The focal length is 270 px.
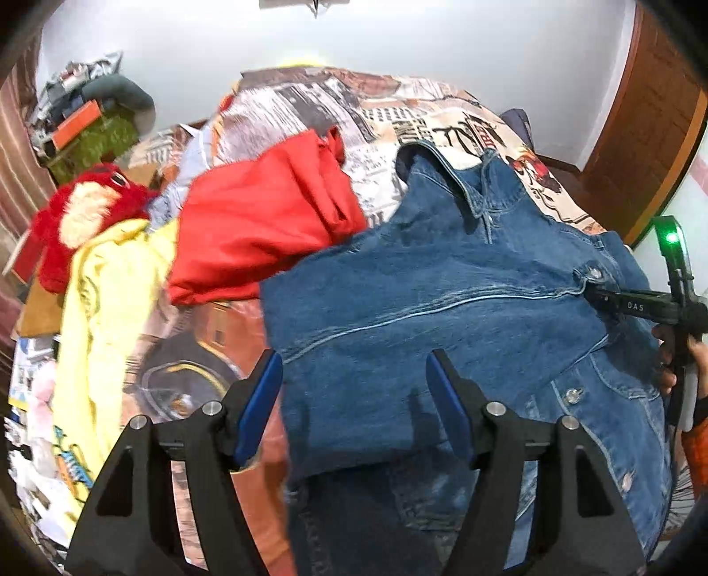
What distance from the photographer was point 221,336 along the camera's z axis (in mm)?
246

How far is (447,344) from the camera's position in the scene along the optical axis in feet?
0.61

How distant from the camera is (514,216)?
0.29m

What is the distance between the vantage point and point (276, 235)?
0.858ft

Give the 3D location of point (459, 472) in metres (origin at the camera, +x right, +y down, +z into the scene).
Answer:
(0.066, 0.119, 0.134)

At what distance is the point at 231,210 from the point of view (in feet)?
0.96

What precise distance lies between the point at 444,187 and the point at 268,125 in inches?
13.71

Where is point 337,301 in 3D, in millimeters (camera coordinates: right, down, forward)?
(-15, 14, 233)

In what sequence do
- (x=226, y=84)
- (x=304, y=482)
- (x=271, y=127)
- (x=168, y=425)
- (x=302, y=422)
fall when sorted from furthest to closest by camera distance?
(x=226, y=84) > (x=271, y=127) > (x=302, y=422) > (x=304, y=482) > (x=168, y=425)

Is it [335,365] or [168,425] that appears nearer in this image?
[168,425]

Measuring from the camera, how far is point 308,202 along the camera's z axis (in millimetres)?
290

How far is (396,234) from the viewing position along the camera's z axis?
0.805ft

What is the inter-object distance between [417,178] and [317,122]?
32.5 cm

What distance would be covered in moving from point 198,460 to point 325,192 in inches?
10.35

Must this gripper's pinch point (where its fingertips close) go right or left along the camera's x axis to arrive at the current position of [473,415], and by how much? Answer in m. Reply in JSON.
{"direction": "right", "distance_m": 0.036}

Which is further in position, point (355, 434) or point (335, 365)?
point (335, 365)

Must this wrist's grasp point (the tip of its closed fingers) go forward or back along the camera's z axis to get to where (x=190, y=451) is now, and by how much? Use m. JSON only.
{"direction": "back", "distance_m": 0.079}

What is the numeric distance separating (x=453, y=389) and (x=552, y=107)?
2074 millimetres

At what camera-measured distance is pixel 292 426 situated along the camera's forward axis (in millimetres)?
174

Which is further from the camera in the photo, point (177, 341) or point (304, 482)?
point (177, 341)

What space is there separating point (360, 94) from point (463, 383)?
0.68m

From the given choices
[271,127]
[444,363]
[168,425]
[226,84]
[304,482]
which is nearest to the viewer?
[168,425]

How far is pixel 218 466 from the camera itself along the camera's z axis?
0.05 meters

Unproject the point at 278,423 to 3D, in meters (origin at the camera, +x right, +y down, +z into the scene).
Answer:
(-0.068, 0.122, 0.212)

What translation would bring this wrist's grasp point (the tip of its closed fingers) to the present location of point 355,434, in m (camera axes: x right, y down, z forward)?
(0.000, 0.065, 0.033)

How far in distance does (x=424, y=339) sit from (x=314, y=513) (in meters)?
0.15

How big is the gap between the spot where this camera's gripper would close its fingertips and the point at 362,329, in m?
0.08
